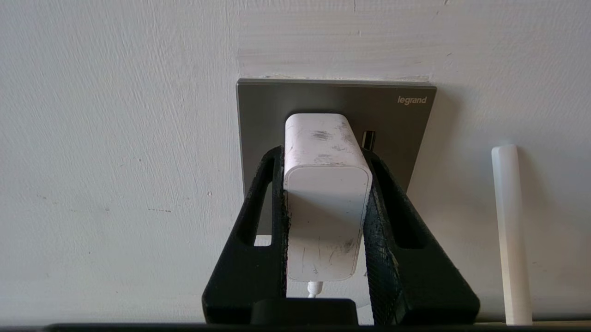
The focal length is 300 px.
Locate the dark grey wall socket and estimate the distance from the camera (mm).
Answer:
(332, 97), 130 mm

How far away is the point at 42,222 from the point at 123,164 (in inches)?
2.87

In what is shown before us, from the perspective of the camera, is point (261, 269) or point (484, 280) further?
point (484, 280)

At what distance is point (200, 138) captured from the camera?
0.483 feet

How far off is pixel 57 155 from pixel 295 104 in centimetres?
12.5

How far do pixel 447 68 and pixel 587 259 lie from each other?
18.3 centimetres

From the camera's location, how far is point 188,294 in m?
0.216

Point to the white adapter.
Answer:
(323, 203)

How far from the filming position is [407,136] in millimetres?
141

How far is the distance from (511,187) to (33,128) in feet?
0.774

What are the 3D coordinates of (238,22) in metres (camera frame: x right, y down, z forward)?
(-0.022, -0.059, 0.119)

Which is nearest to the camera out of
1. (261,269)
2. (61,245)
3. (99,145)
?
(261,269)

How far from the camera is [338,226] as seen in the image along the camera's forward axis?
0.110 m

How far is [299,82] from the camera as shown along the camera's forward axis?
0.416 ft

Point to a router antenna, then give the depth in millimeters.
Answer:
[510,230], 145 millimeters

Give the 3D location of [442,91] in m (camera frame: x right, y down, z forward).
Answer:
(0.067, -0.036, 0.136)

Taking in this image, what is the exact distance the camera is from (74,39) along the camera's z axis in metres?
0.122

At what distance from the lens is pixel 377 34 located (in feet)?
0.401

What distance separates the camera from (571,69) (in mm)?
132

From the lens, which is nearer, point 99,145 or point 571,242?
point 99,145
